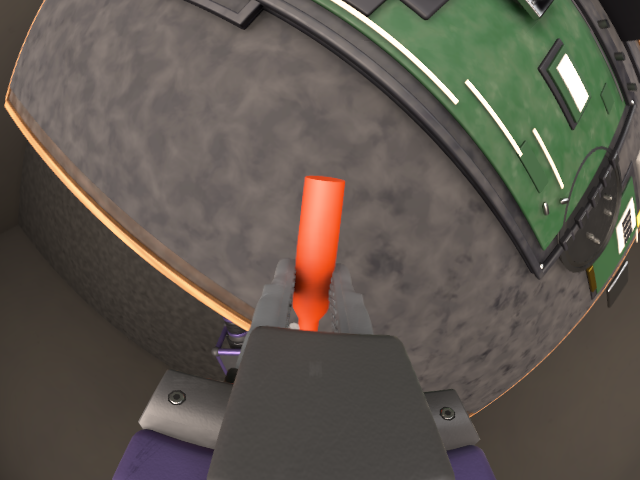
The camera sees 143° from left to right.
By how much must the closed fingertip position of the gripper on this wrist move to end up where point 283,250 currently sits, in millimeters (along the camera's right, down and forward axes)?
(-49, -6, 205)

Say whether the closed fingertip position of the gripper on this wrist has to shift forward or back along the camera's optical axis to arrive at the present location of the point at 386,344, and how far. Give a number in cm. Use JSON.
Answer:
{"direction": "back", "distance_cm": 12.1}

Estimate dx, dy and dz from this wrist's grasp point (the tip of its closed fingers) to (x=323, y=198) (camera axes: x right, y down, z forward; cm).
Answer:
(0.7, -4.3, -3.7)

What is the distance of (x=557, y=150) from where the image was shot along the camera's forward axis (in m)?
0.277

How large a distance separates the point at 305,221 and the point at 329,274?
3.5cm

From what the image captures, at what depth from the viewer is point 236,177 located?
330 mm

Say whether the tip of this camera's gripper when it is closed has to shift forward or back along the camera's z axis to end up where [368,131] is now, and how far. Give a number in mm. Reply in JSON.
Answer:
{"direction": "forward", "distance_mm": 141}

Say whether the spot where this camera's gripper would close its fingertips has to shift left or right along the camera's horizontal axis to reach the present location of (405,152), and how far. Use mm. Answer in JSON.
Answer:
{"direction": "right", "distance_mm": 120}

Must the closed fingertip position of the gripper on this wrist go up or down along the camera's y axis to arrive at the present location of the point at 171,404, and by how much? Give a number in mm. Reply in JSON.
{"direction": "down", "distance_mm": 17}

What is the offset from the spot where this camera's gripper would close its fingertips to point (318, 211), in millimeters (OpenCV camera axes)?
(4, -36, -35)

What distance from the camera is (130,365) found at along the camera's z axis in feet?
4.297

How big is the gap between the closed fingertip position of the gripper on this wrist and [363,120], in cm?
23.0

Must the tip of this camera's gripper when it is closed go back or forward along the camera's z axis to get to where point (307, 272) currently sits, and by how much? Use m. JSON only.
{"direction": "back", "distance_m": 0.023}

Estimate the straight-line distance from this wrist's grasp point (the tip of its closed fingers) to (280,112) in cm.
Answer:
23.1

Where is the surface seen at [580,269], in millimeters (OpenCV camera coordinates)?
(599, 68, 367)

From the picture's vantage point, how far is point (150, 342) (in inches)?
57.23

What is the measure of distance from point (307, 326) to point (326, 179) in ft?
0.312

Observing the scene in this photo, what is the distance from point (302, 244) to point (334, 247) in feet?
0.059

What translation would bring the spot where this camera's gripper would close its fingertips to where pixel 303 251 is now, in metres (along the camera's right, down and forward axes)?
(-0.004, -0.015, -0.025)

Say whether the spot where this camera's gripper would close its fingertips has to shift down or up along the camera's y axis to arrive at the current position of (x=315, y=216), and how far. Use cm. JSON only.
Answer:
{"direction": "up", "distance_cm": 3.4}
